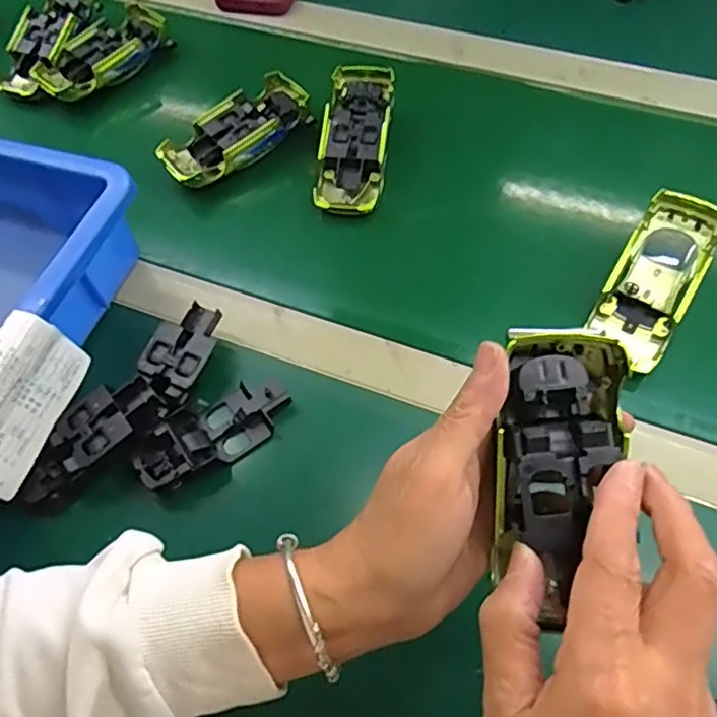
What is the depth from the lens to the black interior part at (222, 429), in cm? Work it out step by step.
Opposite edges: (134, 471), (290, 398)
Real span across the line of sight ~ 11.2 cm
Span in pixels = sqrt((290 - 134)**2 + (471 - 398)**2) = 172 px
Focal length ~ 640 px
Distance = focal length * real span / span in pixels = 640 * 11.2 / 172 = 41.7 cm
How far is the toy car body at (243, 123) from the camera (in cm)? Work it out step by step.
Opposite edges: (172, 177), (302, 87)
Real span across the line of sight ~ 13.6 cm
Span in pixels = sqrt((302 - 172)**2 + (177 - 87)**2) = 158 px
Distance = focal length * real span / span in pixels = 640 * 13.6 / 158 = 55.1 cm
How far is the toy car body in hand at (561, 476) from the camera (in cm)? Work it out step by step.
Opposite edges: (573, 329), (542, 628)
Real span across the line of sight ~ 12.7 cm
Span in pixels = sqrt((573 - 542)**2 + (628 - 329)**2) = 301 px
Distance = focal length * real span / span in pixels = 640 * 12.7 / 301 = 27.0 cm
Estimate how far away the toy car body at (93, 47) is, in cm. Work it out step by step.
Opposite edges: (47, 95), (162, 16)
Real span across the line of sight ~ 13.4 cm
Span in pixels = sqrt((162 - 47)**2 + (95 - 16)**2) = 140 px
Distance = focal length * real span / span in pixels = 640 * 13.4 / 140 = 61.3 cm
